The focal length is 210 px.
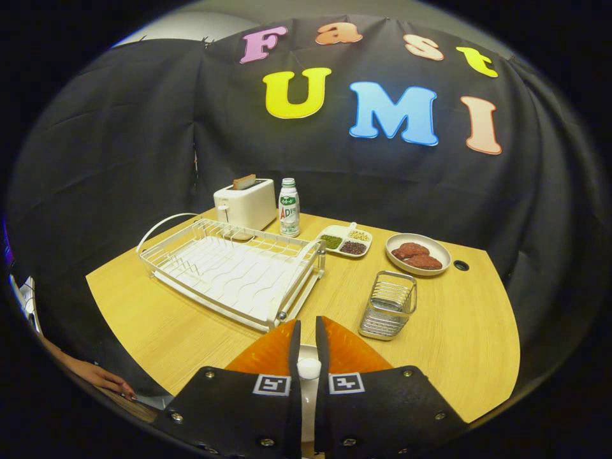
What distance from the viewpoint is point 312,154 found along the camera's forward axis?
82.8 centimetres

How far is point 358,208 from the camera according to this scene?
0.863 meters

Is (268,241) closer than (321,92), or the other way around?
(268,241)

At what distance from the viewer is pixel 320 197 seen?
0.901m

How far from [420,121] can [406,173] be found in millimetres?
263

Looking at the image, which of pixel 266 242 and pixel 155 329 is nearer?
pixel 155 329

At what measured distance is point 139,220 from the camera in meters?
0.744

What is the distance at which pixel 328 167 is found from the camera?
83.0 centimetres

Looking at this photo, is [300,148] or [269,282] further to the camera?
[300,148]

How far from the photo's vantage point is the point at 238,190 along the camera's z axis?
0.595 m

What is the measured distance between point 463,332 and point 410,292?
0.572 ft

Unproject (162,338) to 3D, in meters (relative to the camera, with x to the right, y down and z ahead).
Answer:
(-0.266, 0.222, 0.261)

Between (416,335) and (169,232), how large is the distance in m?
0.830

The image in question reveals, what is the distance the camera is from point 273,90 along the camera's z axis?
28.95 inches

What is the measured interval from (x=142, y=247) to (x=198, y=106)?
0.880 meters

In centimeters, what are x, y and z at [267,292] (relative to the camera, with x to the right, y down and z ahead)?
(-7.9, 14.5, 40.0)

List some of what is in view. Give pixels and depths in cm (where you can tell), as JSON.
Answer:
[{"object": "divided snack tray", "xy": [345, 241], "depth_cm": 61.8}, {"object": "toaster", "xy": [245, 203], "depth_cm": 56.8}, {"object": "wooden table", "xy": [459, 331], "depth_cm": 28.2}, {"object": "bottle", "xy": [289, 207], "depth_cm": 60.8}, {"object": "wire basket", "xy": [389, 305]}, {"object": "white spoon", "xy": [309, 369]}]

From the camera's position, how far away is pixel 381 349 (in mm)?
276
